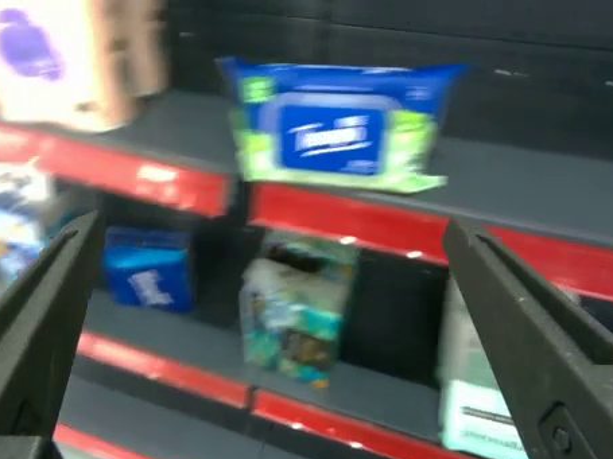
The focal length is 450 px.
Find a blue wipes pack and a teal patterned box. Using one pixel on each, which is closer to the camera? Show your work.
Blue wipes pack: pixel (334, 123), depth ≈ 38.0 cm
Teal patterned box: pixel (299, 277), depth ≈ 59.6 cm
Depths: 38.0 < 59.6
Answer: blue wipes pack
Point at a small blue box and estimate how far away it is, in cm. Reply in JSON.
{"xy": [146, 257], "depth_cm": 71.5}
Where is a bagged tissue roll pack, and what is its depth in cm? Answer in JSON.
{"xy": [47, 54], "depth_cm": 42.8}
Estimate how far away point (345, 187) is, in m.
0.404
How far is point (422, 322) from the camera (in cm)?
78.8
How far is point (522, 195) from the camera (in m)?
0.398
